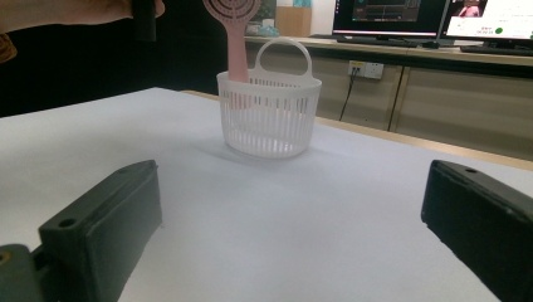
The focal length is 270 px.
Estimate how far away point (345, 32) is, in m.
1.734
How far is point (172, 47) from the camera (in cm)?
136.0
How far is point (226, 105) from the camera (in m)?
0.351
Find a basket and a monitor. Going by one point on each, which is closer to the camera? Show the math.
Basket: pixel (267, 105), depth ≈ 31.6 cm
Monitor: pixel (379, 19), depth ≈ 160.8 cm
Compare the depths: 31.6 < 160.8
Answer: basket
